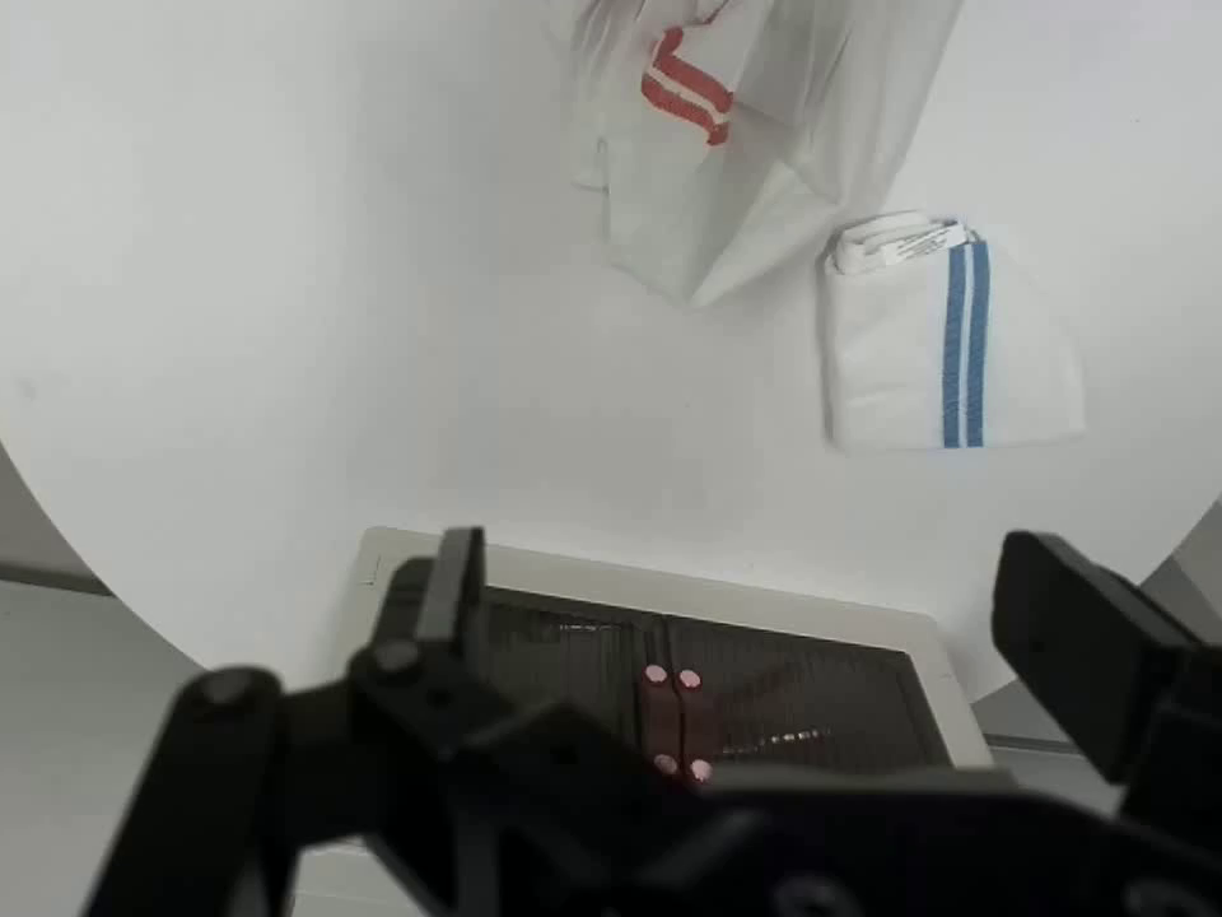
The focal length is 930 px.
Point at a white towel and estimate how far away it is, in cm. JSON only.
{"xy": [952, 364], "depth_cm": 60.1}
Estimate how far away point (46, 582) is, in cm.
108.4
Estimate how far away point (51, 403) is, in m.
0.69
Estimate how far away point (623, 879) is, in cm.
7.9
